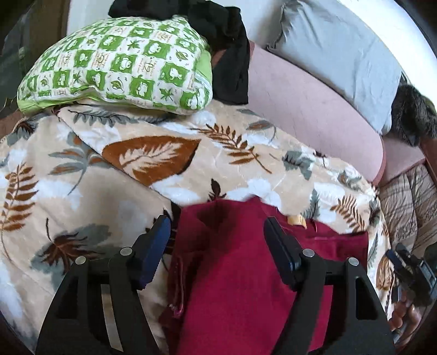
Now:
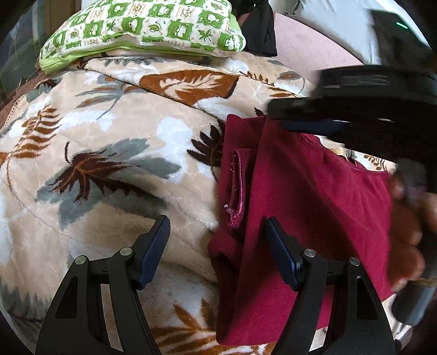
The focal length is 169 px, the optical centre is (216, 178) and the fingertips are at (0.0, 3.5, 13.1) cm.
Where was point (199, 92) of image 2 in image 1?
[155, 172]
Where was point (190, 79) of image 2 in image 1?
[150, 148]
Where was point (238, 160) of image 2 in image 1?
[180, 265]
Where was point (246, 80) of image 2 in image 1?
[207, 145]
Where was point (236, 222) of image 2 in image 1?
[177, 316]
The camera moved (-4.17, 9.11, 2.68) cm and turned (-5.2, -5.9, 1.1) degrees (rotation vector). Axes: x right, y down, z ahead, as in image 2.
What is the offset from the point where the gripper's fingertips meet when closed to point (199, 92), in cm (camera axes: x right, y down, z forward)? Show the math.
In image 1: (155, 172)
Lens distortion: too large to triangulate
Depth: about 21.3 cm
Right of the camera: about -2.3 cm
Down from the camera: about -12.0 cm
From the fingertips = (right, down, depth) - fingertips = (-2.3, -12.0, 21.3) - (0.0, 3.5, 13.1) = (-2.3, -15.5, 8.2) cm
If I closed now, would that point be between the fingertips? no
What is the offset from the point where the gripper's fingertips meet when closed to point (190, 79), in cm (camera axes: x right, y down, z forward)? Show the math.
In image 1: (150, 148)
Lens distortion: too large to triangulate
Depth: about 24.0 cm
Right of the camera: about -4.3 cm
Down from the camera: about -16.2 cm
From the fingertips = (right, down, depth) - fingertips = (-4.3, -16.2, 24.0) - (0.0, 3.5, 13.1) = (-4.3, -19.7, 10.9) cm
If I closed now, would that point be between the fingertips? no
